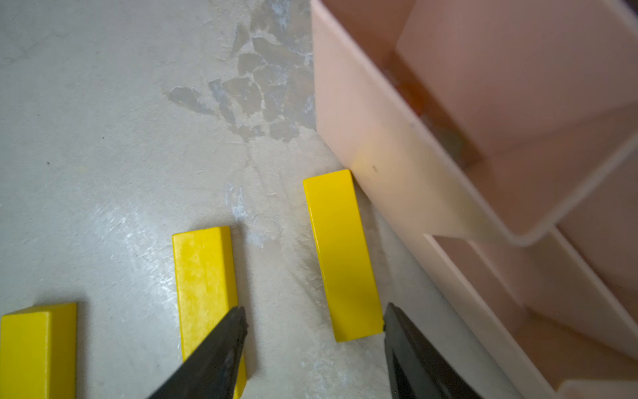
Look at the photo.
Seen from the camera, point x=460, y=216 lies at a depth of 65 mm.
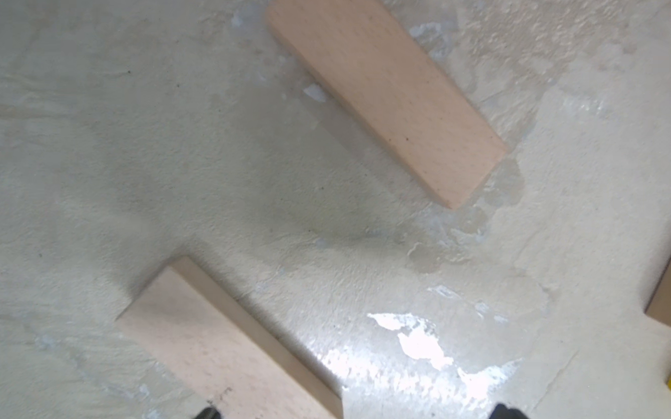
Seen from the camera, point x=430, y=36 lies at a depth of 127 mm.
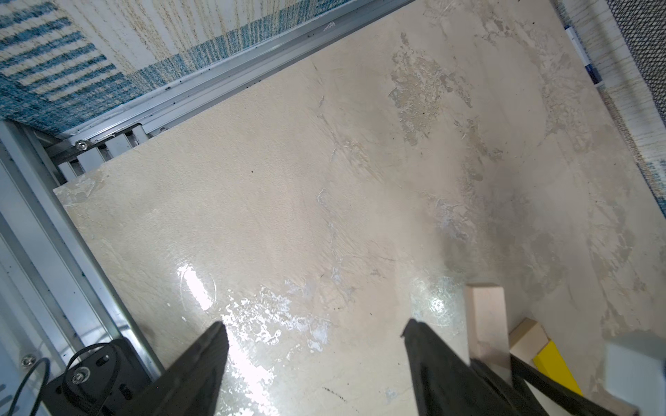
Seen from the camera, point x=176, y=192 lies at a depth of 247 mm.
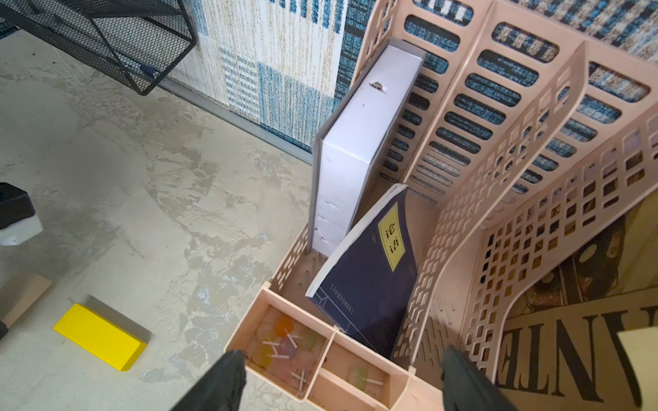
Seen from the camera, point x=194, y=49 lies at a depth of 475 mm.
